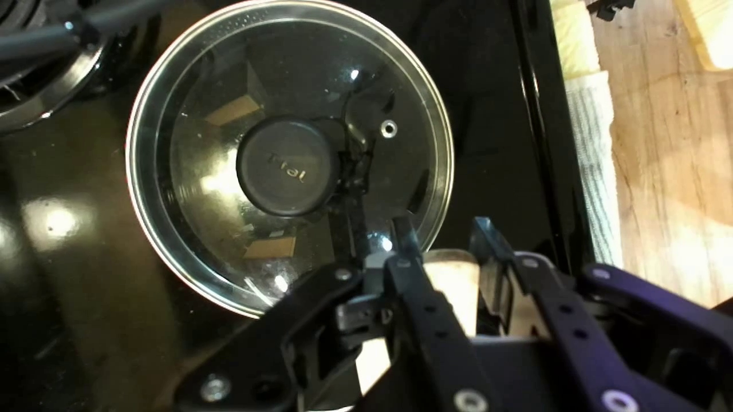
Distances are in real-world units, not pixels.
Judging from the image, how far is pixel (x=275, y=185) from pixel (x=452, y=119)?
roughly 5.9 in

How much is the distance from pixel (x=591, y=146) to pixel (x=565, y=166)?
That's roughly 3.5 in.

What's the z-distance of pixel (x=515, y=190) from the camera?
It's 12.3 in away.

